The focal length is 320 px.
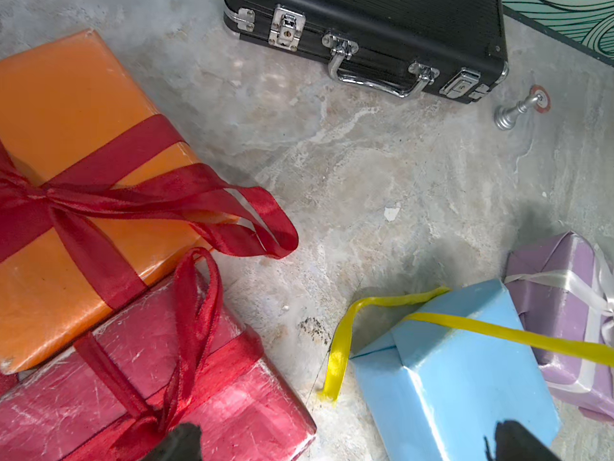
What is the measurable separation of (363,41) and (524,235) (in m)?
0.296

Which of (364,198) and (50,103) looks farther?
(364,198)

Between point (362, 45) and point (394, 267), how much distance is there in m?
0.205

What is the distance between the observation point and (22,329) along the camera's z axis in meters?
0.176

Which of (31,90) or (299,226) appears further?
(299,226)

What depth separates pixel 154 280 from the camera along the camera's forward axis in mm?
200

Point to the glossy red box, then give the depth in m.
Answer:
(241,405), 0.196 m

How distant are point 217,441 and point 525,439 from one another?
17.0 cm

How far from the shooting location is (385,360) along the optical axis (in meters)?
0.249

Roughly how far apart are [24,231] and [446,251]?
343 mm

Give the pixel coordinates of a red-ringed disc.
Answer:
[540, 101]

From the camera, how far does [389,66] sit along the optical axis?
1.115ft

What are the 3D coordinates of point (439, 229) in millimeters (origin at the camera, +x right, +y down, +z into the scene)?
(152, -1, 353)

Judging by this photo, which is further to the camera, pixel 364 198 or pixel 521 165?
pixel 521 165

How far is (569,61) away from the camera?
0.491 m

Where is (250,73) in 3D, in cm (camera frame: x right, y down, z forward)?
(-5.1, -14.0, 32.9)

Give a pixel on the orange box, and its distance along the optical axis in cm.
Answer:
(57,84), 20.7 cm

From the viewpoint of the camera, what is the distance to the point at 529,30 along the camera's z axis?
0.476 meters

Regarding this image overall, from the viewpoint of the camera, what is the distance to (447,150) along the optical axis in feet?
1.242

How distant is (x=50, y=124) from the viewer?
20.0cm
